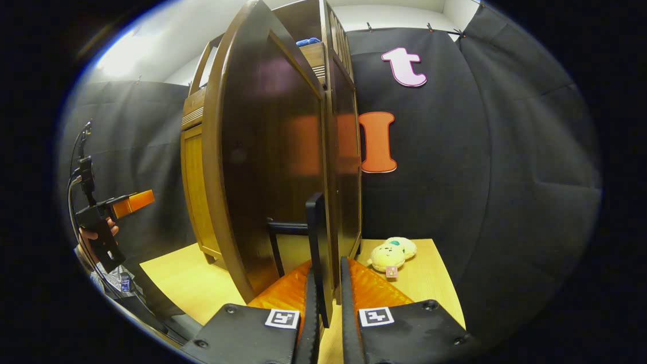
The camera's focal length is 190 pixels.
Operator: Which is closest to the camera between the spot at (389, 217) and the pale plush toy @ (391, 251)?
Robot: The pale plush toy @ (391, 251)
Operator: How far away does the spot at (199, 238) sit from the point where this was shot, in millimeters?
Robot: 550 mm
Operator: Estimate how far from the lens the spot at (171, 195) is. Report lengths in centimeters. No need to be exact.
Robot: 105 cm
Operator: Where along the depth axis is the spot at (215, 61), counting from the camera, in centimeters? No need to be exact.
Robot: 7 cm
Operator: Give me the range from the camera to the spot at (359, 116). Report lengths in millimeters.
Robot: 767 mm
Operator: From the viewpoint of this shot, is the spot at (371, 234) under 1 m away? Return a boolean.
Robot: True
